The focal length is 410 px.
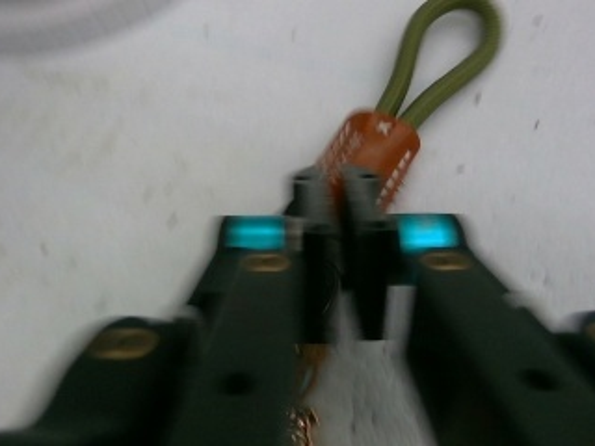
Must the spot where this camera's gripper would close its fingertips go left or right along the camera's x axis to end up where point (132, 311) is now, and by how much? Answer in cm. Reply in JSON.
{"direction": "left", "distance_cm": 5.6}

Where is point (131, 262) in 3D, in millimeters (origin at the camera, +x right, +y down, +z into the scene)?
(-51, 12, 123)

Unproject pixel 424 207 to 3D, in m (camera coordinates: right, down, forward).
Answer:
(0.036, -0.004, 0.115)

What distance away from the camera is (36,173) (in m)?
0.14

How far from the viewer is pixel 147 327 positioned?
61mm

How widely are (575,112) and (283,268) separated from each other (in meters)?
0.11

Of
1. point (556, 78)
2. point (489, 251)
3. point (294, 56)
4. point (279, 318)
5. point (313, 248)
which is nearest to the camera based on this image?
point (279, 318)

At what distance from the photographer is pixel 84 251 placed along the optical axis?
0.13 metres

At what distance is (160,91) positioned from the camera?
15.4cm

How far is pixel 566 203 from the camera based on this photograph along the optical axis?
0.11 m

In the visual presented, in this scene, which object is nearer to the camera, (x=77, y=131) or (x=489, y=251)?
(x=489, y=251)

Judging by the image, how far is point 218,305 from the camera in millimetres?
64

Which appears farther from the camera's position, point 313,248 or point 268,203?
point 268,203

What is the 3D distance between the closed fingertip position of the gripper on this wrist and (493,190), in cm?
4.9

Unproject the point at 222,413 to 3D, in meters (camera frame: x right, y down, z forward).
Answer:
(-0.009, 0.022, 0.046)

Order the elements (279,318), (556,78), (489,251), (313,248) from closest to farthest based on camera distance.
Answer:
(279,318) → (313,248) → (489,251) → (556,78)

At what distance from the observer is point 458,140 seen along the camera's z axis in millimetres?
124

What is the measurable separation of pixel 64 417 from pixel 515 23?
0.17 metres

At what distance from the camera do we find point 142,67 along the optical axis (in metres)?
0.16

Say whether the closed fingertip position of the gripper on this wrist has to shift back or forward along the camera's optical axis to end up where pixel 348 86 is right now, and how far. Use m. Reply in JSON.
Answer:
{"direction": "forward", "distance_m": 0.028}

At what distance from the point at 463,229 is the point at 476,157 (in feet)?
0.15

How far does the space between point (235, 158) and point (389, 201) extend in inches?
2.12

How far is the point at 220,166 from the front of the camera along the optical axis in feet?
0.44

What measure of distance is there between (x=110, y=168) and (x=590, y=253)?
148 mm

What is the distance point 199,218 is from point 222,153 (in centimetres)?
2.5

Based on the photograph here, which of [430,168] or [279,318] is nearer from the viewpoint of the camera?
[279,318]

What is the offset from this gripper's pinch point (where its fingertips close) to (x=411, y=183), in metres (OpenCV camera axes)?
(0.025, -0.018, 0.007)
